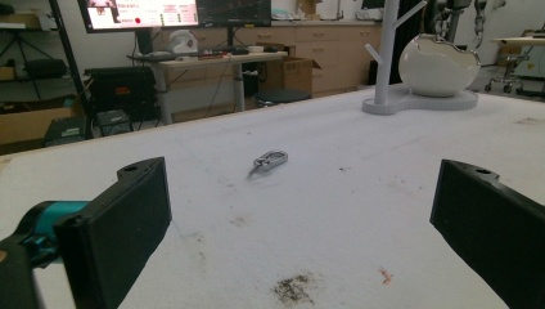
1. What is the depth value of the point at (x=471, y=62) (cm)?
About 51.5cm
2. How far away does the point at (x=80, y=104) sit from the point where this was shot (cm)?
About 215.5cm
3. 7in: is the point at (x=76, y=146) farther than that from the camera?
Yes
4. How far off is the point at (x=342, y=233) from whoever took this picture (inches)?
About 7.6in
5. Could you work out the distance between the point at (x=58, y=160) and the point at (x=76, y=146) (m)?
About 0.042m
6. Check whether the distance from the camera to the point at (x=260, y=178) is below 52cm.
Yes
